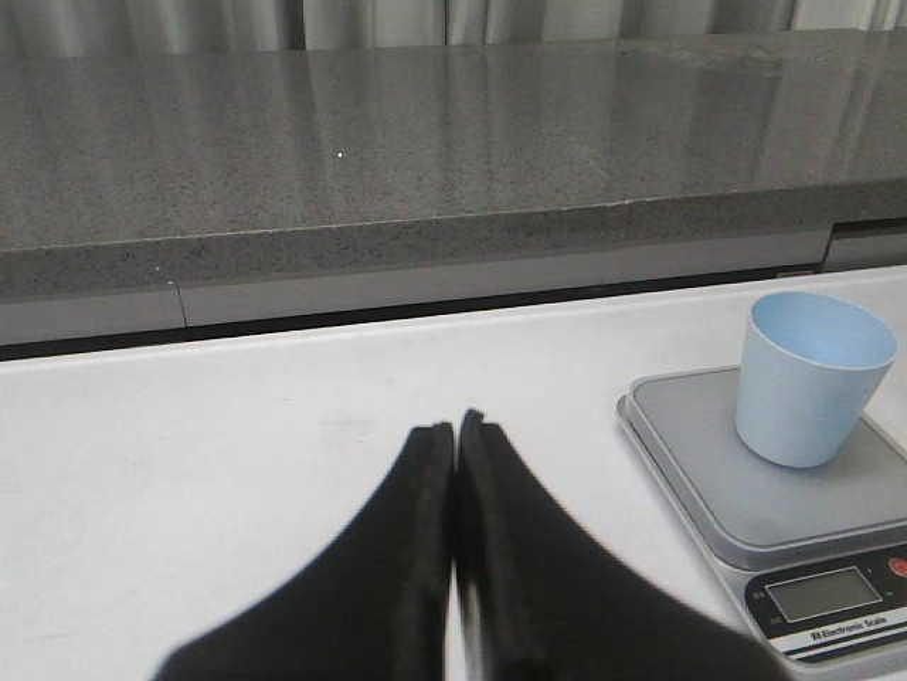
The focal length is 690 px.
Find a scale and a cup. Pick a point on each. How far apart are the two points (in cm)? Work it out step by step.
Scale: pixel (804, 545), depth: about 36.5 cm
Cup: pixel (829, 346), depth: about 39.7 cm
Offset across the image: about 10.6 cm
Depth offset = 39.7 - 36.5 = 3.2 cm
Total distance = sqrt(offset across the image^2 + depth offset^2) = sqrt(10.6^2 + 3.2^2) = 11.1 cm
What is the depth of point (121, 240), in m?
0.523
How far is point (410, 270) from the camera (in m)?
0.591
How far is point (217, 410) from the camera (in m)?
0.507
